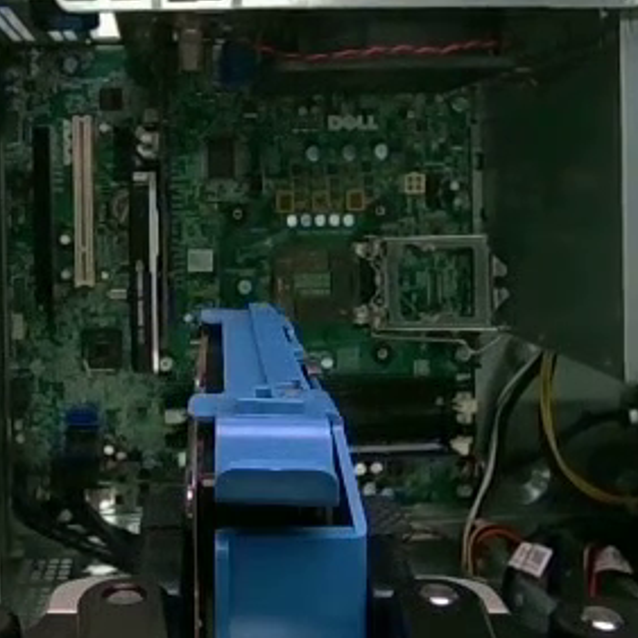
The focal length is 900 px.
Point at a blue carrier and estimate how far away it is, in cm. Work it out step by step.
Location: (268, 544)
Opposite edges: (216, 520), (363, 510)
Apparent span = sqrt((363 - 216)**2 + (520 - 510)**2) = 147 px
True span ~ 2.1 cm
Distance = focal length * true span / apparent span = 900 * 2.1 / 147 = 12.9 cm
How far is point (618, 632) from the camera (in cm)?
10.6
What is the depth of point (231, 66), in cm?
45.5
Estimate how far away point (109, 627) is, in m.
0.104
